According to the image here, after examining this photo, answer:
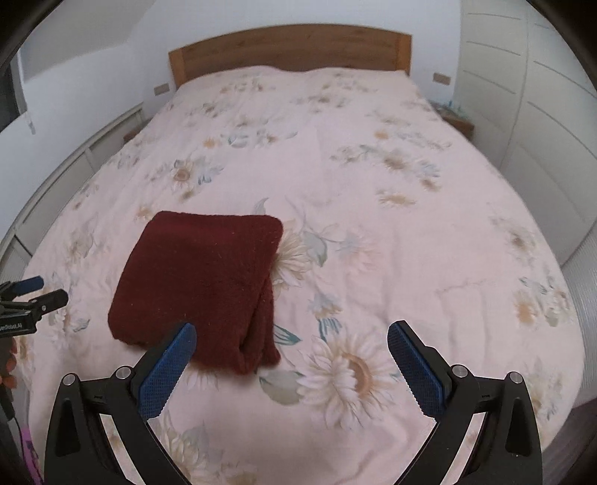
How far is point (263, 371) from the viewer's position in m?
0.252

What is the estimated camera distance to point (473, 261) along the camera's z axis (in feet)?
1.041

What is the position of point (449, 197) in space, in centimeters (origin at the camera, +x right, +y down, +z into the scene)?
(34.6, -12.8, 41.7)

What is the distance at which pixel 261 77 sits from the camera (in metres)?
0.998

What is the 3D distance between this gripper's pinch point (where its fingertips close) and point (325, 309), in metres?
0.179

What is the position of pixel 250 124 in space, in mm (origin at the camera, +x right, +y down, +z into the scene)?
(-158, -478, 734)

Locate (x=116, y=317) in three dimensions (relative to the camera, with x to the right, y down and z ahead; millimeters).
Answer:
(-241, 84, 234)

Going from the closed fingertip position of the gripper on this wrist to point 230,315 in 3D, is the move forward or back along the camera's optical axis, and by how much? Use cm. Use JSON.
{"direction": "forward", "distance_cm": 9.6}

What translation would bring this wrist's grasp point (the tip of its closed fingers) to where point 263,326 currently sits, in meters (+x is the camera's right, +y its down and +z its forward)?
(-0.034, 0.041, 0.112)

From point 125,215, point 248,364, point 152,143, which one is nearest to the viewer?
point 248,364

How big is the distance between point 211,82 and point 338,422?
5.503 feet

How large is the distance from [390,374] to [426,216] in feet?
0.972

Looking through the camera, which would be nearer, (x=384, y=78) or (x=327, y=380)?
(x=327, y=380)

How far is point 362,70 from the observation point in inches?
42.76

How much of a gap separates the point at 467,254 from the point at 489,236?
0.334 feet

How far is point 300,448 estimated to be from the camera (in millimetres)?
191

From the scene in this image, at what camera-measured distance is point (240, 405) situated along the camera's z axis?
22.5cm

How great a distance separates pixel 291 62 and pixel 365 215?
1.496 m

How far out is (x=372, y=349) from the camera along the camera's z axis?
258 mm

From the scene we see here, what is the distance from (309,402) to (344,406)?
0.042 metres

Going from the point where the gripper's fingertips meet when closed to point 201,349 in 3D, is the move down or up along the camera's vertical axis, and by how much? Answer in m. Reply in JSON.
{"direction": "down", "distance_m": 0.062}

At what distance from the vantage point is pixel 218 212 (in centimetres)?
42.2

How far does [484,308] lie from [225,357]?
37.4 cm

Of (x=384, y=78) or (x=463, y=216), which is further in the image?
(x=384, y=78)

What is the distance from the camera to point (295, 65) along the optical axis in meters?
1.196

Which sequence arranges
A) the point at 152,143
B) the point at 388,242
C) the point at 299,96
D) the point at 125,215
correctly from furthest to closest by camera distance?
the point at 299,96
the point at 152,143
the point at 125,215
the point at 388,242

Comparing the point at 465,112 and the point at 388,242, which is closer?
the point at 388,242
